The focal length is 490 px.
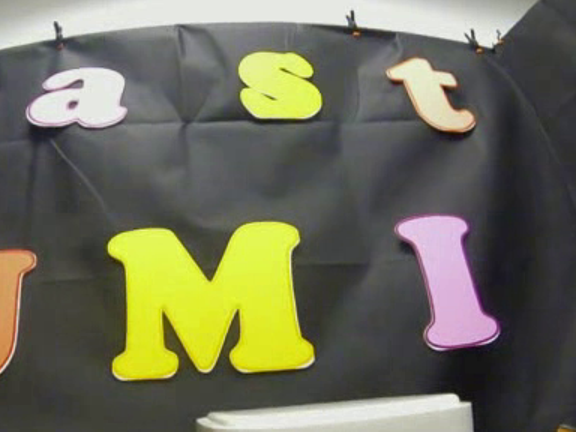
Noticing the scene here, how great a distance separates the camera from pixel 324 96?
1.10 meters

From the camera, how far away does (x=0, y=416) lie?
0.58m

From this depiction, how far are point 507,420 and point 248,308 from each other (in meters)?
0.53

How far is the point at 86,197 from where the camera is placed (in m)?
0.84

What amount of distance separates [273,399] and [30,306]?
440 millimetres

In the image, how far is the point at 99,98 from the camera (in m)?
0.97

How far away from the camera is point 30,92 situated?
37.30 inches

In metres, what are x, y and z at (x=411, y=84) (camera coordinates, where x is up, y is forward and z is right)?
(0.381, 1.127, 0.313)

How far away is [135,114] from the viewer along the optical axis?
96.8cm

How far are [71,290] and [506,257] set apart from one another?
817 millimetres

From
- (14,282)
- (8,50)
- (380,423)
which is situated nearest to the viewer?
(380,423)

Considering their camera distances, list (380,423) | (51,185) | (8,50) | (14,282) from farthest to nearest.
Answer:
1. (8,50)
2. (51,185)
3. (14,282)
4. (380,423)

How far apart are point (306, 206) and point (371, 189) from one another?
0.458 feet

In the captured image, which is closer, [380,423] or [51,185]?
[380,423]

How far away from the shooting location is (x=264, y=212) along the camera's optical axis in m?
0.89

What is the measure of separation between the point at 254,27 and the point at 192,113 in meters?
0.41

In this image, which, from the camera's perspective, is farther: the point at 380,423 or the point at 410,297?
the point at 410,297

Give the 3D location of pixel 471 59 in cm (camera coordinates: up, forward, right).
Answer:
(53.2, 122.4, 52.9)

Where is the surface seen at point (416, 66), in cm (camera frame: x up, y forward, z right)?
(45.6, 117.3, 34.4)

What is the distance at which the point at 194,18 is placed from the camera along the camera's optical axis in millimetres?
1223

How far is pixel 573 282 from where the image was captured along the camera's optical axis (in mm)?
881

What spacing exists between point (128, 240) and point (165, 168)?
0.620 feet

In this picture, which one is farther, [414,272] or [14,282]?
[414,272]
